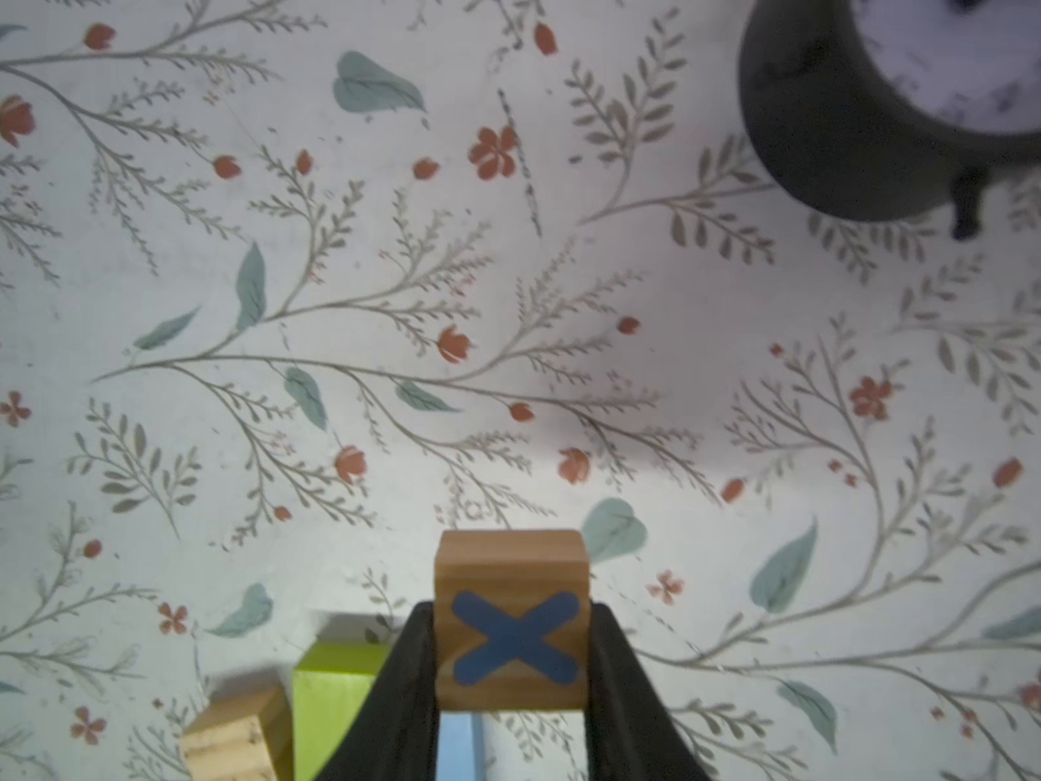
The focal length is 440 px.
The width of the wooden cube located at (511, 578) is 3.0 cm.
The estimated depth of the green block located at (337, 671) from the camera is 14.4 cm.
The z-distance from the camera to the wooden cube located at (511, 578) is 8.3 cm.
